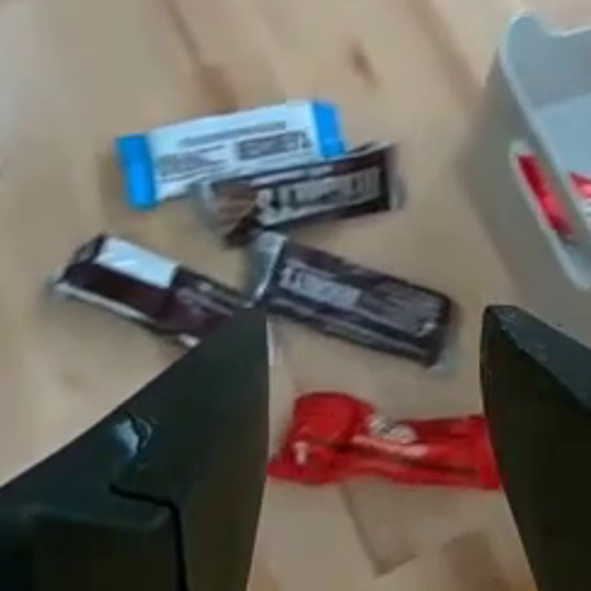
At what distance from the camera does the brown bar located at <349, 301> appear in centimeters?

30.6 cm

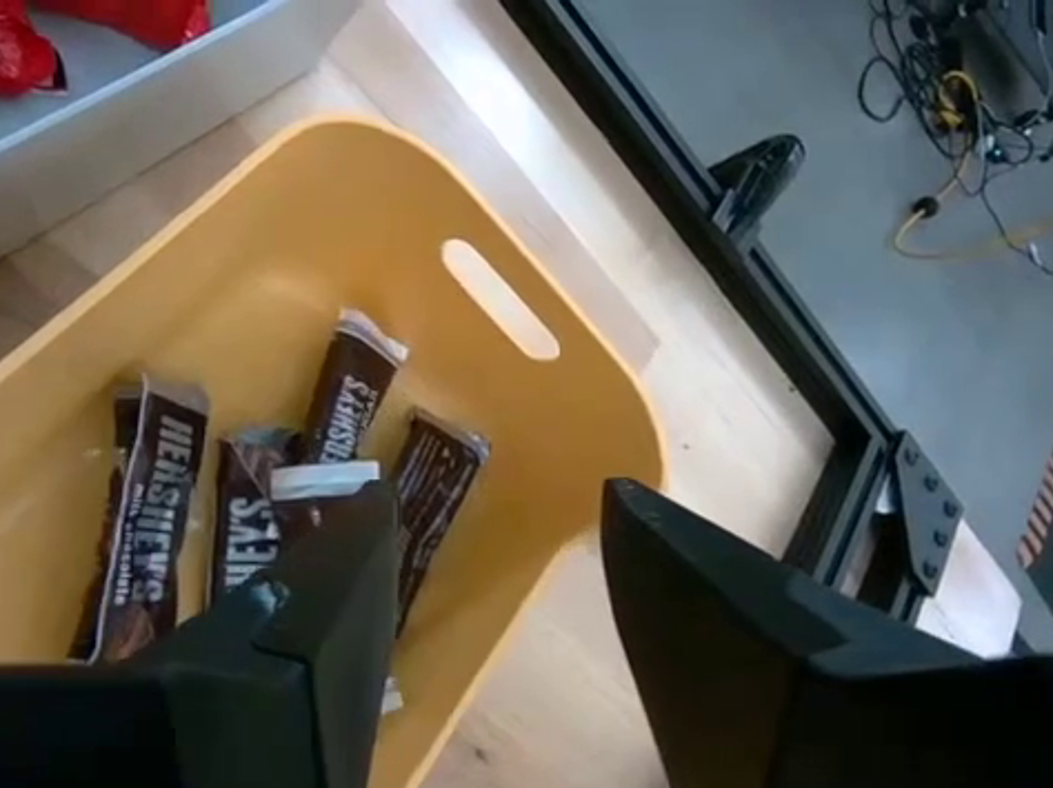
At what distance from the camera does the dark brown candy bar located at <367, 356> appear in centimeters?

24.1 cm

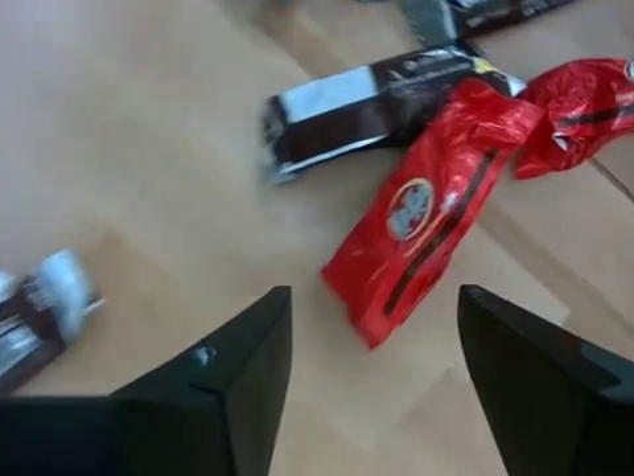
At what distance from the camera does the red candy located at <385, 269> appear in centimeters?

13.5 cm

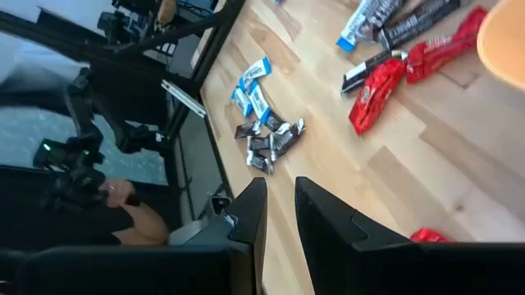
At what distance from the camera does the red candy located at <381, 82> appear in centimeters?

27.2 cm

